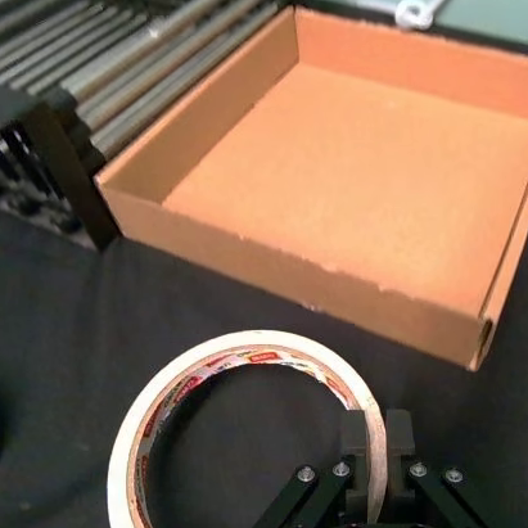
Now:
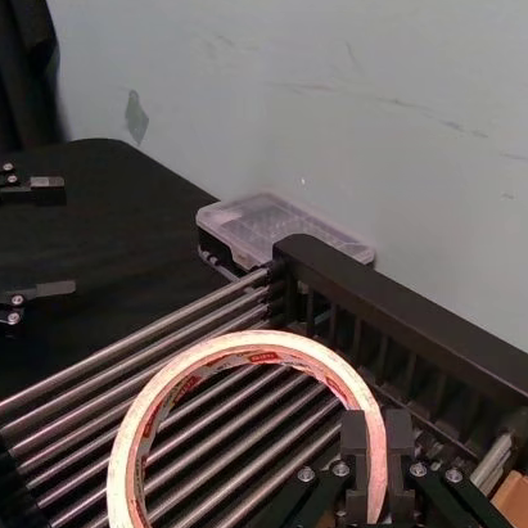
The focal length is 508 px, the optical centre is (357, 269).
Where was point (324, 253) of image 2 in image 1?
out of view
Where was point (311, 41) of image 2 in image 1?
out of view
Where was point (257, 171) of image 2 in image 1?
out of view
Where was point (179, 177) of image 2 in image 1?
out of view
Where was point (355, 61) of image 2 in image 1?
out of view
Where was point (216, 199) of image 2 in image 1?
out of view
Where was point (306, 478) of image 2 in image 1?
on the gripper
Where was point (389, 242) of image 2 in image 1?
out of view
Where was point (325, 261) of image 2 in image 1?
out of view
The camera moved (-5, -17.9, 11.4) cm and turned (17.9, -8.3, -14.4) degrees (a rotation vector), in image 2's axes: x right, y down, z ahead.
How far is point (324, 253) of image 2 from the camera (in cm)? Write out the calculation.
Match in image 1: out of view, so can't triangulate
Estimated depth ≈ 36.6 cm
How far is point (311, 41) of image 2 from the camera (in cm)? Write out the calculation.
Match in image 1: out of view, so can't triangulate
Estimated depth ≈ 41.6 cm
